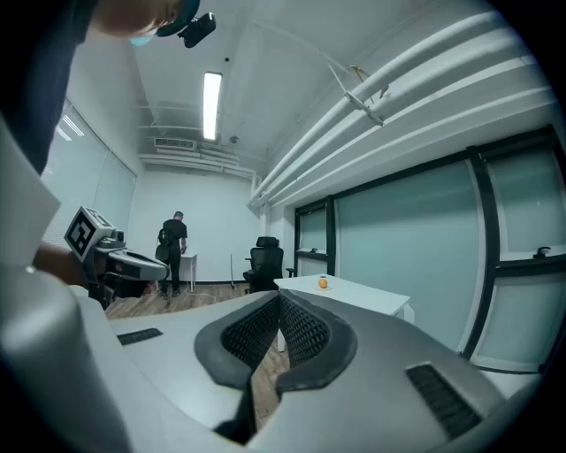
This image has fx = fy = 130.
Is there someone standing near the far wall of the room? Yes, someone in dark clothes
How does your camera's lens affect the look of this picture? The wide fisheye lens bends straight lines and leaves the corners dark.
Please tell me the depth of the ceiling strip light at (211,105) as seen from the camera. roughly 1.32 m
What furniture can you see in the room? Tables and an office chair
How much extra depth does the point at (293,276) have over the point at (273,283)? roughly 0.61 m
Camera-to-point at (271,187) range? roughly 2.37 m
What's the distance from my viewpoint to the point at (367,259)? roughly 1.37 m
